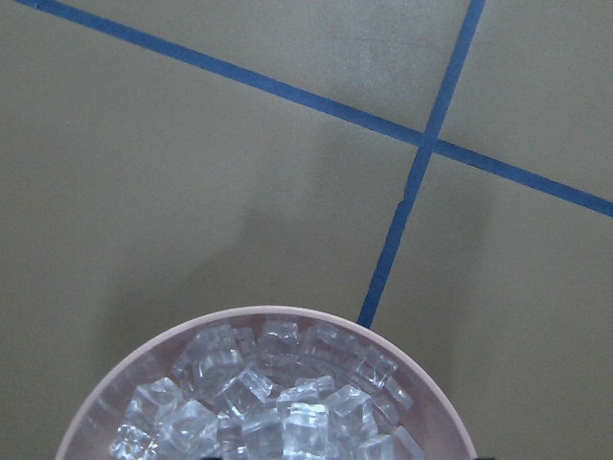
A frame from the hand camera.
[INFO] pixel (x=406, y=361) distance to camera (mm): 204
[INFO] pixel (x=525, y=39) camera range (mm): 313
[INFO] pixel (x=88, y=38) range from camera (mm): 307
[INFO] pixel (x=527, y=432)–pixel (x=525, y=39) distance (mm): 273
